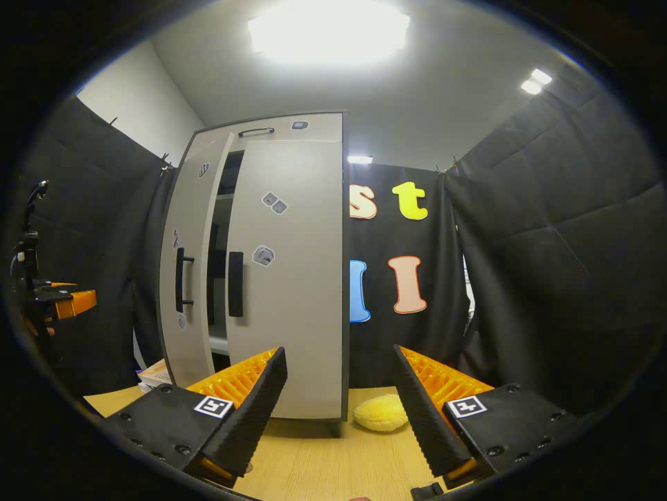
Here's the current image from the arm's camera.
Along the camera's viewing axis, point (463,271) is 40 inches out.
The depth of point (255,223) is 19 inches.
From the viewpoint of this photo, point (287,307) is 17 inches away.
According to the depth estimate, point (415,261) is 42 inches from the camera.
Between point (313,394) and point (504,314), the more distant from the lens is point (504,314).
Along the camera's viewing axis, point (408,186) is 47 inches out.
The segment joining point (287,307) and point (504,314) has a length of 34 inches.
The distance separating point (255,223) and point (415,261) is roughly 33 inches.
